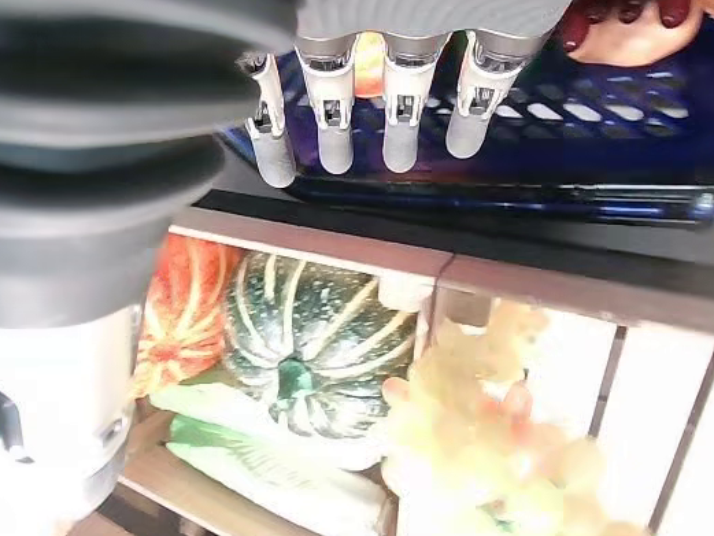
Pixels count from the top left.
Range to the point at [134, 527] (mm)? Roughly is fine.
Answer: 573 mm
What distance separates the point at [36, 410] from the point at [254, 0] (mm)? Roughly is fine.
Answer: 80 mm
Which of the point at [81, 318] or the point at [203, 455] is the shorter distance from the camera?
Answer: the point at [81, 318]
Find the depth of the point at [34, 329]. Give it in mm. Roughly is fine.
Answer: 64 mm
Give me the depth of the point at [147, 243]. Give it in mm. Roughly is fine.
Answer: 70 mm
